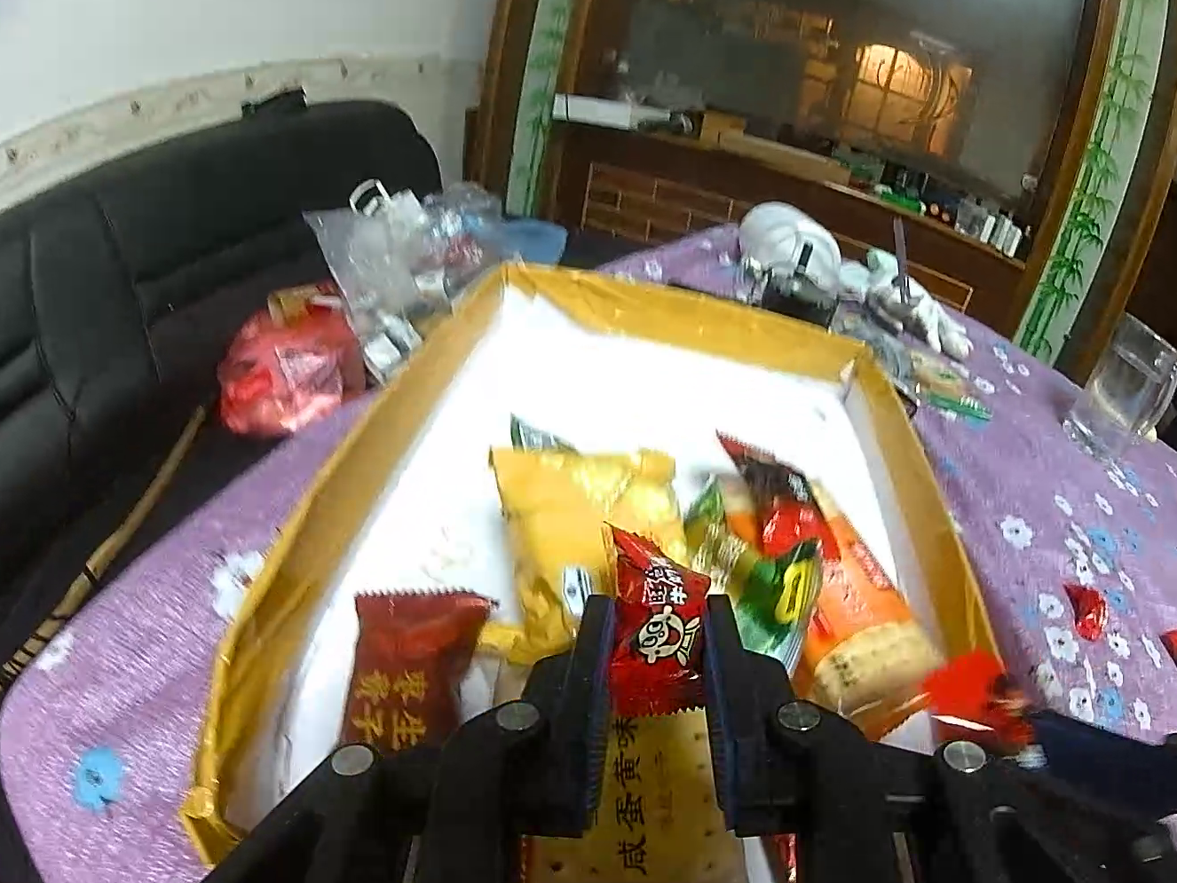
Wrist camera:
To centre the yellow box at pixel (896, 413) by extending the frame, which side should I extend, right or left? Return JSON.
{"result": "right"}
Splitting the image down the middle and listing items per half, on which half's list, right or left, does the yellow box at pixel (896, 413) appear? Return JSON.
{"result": "right"}
